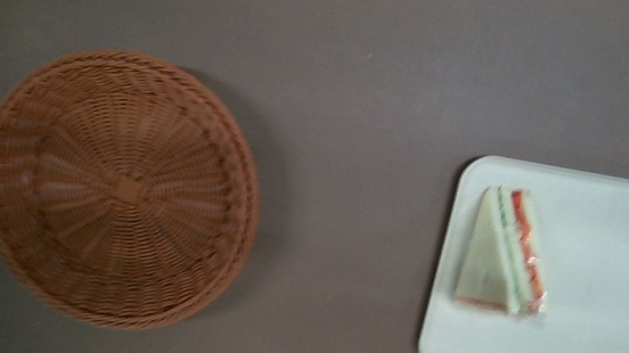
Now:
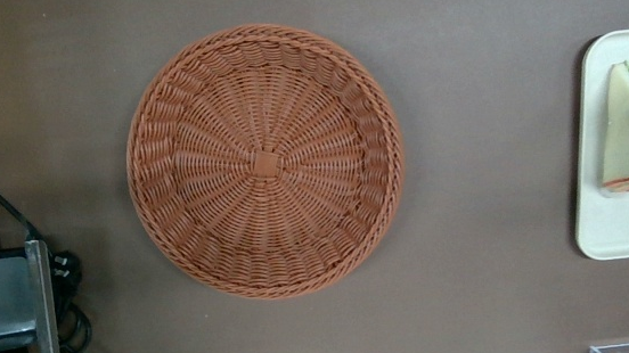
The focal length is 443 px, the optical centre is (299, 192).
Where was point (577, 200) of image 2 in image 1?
[427, 306]
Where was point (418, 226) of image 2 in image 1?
[270, 290]
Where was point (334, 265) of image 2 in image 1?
[167, 309]
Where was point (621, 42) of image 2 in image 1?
[499, 168]
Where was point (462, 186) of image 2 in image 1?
[321, 262]
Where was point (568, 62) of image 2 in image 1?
[448, 172]
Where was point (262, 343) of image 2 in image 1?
out of view
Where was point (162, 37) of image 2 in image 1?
[59, 36]
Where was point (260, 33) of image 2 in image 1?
[142, 64]
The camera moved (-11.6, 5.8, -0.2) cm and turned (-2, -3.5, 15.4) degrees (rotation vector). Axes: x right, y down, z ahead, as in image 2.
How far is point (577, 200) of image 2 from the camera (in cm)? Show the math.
In image 1: (427, 306)
Lens distortion: small
Without the rotation = (427, 306) rotated by (2, 3.5, -15.4) degrees = (480, 250)
Shift in x = 480 - 577 = -97 px
Pixels from centre = 480 - 299 = 181 px
Depth = (focal length * move right - pixels from centre * move ahead) / shift = (443 * (-11.6) - 181 * (-0.2)) / (-97) = (-5138.8 - (-36.2)) / (-97) = -5102.6 / (-97) = 52.6 cm
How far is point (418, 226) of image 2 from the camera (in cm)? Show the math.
In image 1: (270, 290)
Lens distortion: small
Without the rotation = (270, 290) rotated by (2, 3.5, -15.4) degrees = (322, 275)
Shift in x = 322 - 418 = -96 px
Pixels from centre = 322 - 299 = 23 px
Depth = (focal length * move right - pixels from centre * move ahead) / shift = (443 * (-11.6) - 23 * (-0.2)) / (-96) = (-5138.8 - (-4.6)) / (-96) = -5134.2 / (-96) = 53.5 cm
